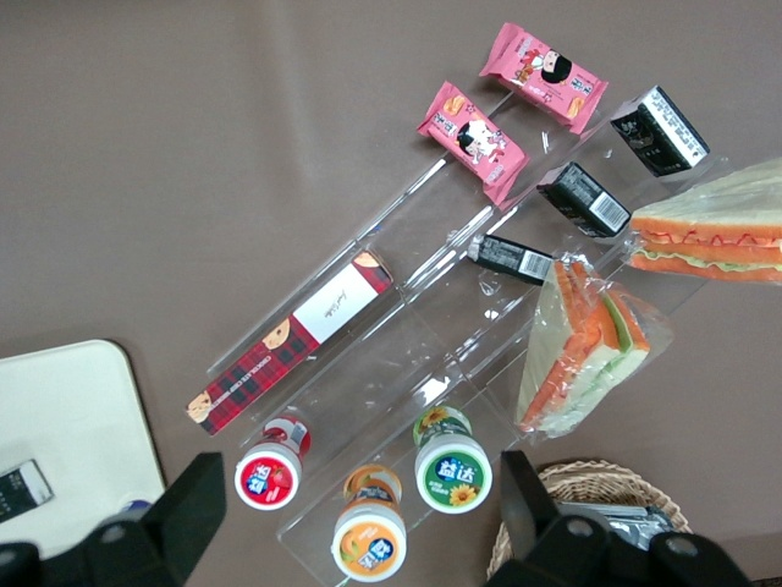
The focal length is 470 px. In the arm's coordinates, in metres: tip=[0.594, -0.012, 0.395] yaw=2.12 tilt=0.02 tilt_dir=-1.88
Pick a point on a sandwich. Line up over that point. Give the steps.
Sandwich: at (588, 339)
Where the gripper would land: (394, 301)
Error right in the image ≈ 0.134 m
Error up in the image ≈ 0.003 m
Image right, in the arm's axes = (cos(yaw), sin(yaw)) = (cos(2.12), sin(2.12)) = (-0.522, 0.853)
Image up, in the arm's axes = (-sin(yaw), cos(yaw)) = (-0.853, -0.522)
Move = error right × image right + error up × image up = 0.134 × (-0.522, 0.853) + 0.003 × (-0.853, -0.522) = (-0.073, 0.113) m
New position = tip + move = (0.594, -0.012) + (-0.073, 0.113) = (0.521, 0.101) m
Distance to move = √((-0.073)² + 0.113²) = 0.135 m
Already lined up (within 0.02 m)? 0.135 ≥ 0.02, so no
